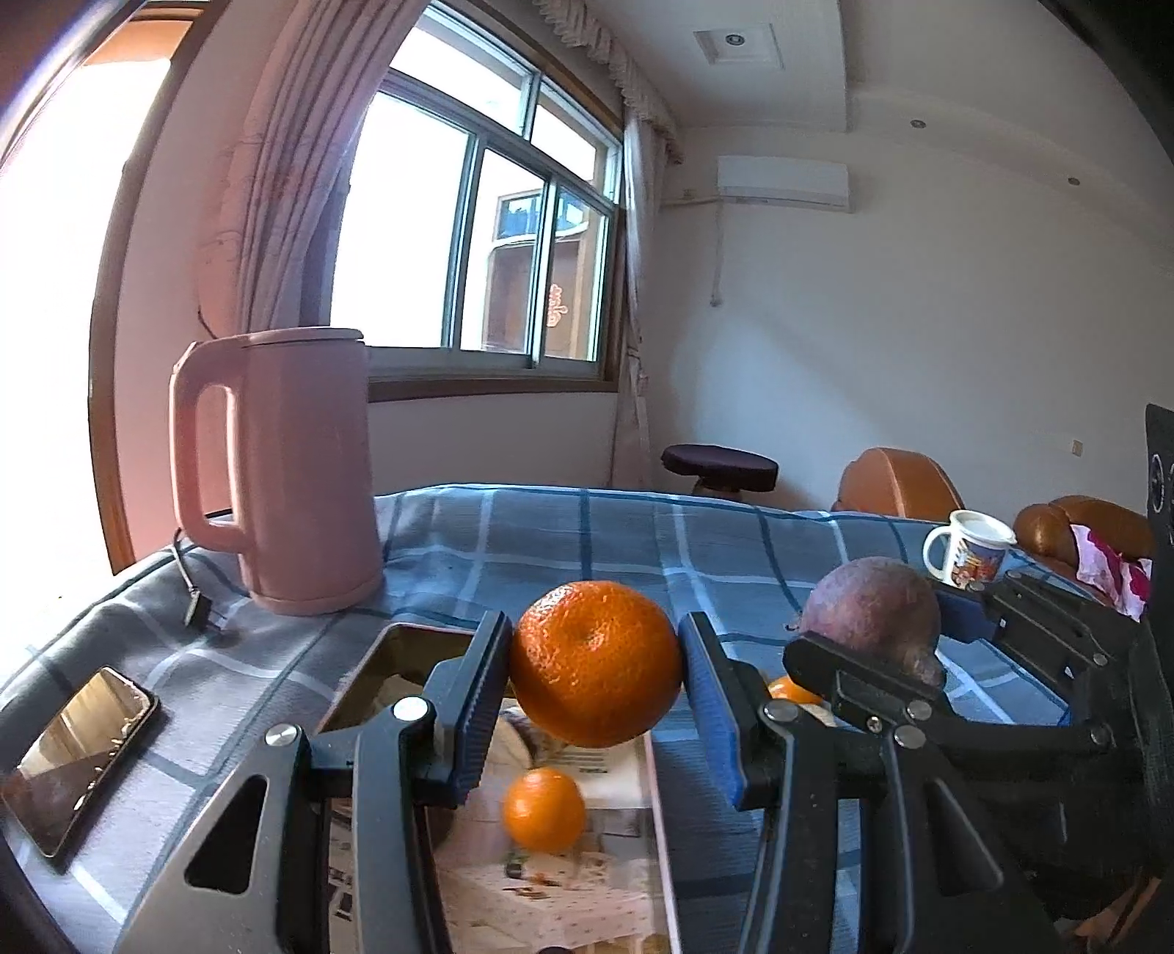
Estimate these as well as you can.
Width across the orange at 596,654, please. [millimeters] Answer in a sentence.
The orange at 596,654 is roughly 42 millimeters across.
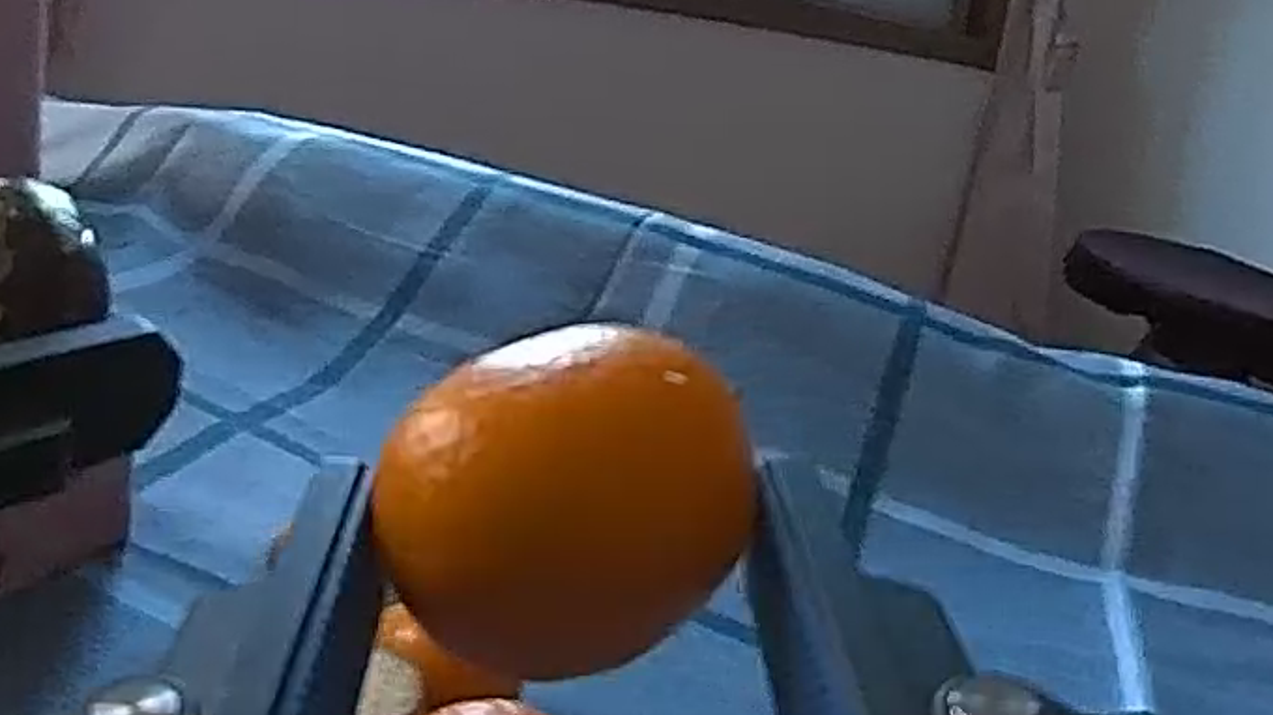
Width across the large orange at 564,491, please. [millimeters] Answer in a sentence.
The large orange at 564,491 is roughly 37 millimeters across.
